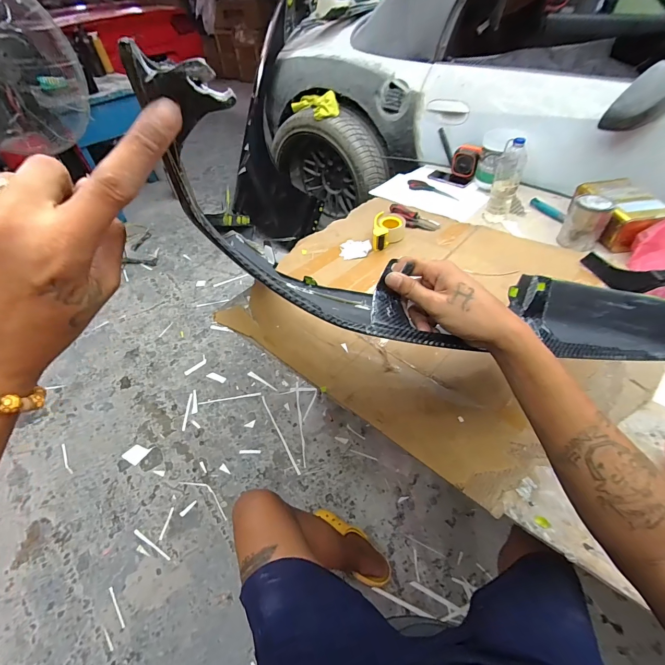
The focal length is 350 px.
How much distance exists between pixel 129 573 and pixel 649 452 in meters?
1.32

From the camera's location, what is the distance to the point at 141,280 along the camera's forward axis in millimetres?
1920

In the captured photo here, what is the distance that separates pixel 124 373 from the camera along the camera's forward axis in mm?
1495

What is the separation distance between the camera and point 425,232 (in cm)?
112.7

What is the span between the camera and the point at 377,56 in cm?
150.8

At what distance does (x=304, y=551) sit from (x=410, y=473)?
1.972 feet

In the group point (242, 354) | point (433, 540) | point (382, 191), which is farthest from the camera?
point (242, 354)

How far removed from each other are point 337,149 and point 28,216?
1674 mm

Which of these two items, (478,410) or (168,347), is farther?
(168,347)

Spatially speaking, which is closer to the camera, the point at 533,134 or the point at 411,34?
the point at 533,134

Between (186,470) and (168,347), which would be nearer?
(186,470)

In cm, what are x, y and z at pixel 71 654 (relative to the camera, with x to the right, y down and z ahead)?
(-67.2, 83.1, 89.3)

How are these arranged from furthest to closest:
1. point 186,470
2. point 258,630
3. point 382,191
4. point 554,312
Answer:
point 382,191 → point 186,470 → point 554,312 → point 258,630

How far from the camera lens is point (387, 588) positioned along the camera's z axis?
3.108 feet

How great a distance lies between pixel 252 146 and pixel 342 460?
1795mm

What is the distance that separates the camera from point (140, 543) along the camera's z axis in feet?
3.45

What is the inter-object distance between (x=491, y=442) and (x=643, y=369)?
36.6cm

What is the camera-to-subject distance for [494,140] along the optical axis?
1.22 m

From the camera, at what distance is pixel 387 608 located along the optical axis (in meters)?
0.91

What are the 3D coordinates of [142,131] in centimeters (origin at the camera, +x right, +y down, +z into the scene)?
(-9.3, -9.8, 16.9)

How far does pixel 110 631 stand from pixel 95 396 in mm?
825

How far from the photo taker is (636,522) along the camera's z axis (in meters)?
0.29

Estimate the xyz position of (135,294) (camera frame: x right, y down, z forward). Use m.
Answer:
(-1.052, -0.205, 1.849)
